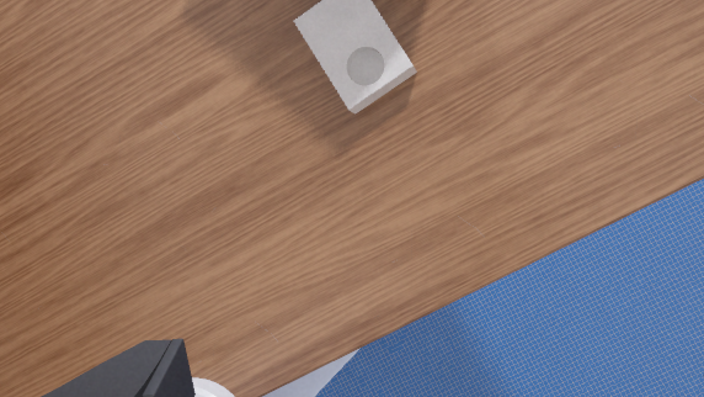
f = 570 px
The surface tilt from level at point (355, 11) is 0°.
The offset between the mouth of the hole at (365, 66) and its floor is 10 millimeters.
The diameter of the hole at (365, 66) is 28 millimeters.
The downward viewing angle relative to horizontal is 75°.
